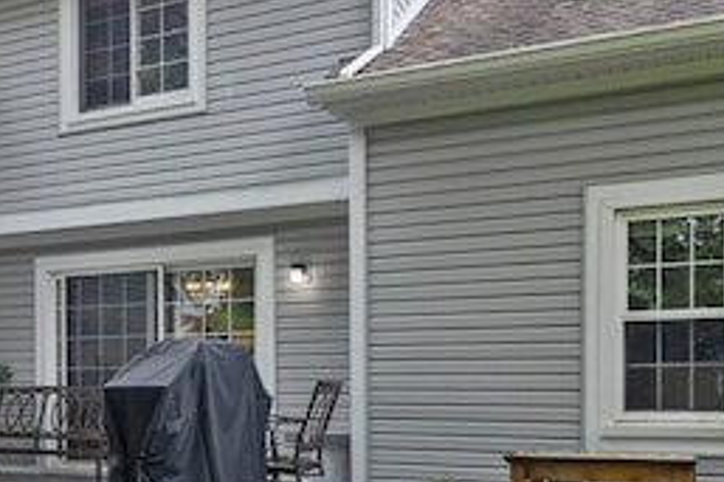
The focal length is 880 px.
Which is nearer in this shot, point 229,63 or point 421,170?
point 421,170

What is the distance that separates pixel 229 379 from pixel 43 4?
5.28 meters

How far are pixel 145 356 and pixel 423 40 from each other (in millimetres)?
3518

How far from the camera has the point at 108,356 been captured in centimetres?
869

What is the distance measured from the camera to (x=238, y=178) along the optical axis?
7.95 m

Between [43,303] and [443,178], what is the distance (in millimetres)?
4504

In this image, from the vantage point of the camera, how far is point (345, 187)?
24.6 feet

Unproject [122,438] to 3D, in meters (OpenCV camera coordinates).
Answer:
(-1.37, 1.12, 4.84)

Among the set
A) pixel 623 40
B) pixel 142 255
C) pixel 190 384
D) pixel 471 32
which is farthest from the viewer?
pixel 142 255

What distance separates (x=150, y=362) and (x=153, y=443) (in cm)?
60

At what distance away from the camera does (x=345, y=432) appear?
7.63m

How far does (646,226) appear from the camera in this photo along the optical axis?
6.45 m

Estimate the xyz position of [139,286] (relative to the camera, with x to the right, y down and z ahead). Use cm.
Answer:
(-224, 46, 869)

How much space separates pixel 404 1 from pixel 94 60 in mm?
3106

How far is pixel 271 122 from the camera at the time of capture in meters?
7.95

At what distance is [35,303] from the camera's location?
892 cm

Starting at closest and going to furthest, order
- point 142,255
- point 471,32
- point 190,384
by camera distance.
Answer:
point 190,384 < point 471,32 < point 142,255

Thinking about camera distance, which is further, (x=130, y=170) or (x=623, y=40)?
(x=130, y=170)

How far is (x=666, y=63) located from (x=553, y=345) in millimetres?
1980

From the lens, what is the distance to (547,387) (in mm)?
6415

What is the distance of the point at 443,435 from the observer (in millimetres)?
6625

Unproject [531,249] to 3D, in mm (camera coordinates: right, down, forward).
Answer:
(1189, 91, 6605)

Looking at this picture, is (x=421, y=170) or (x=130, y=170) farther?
(x=130, y=170)
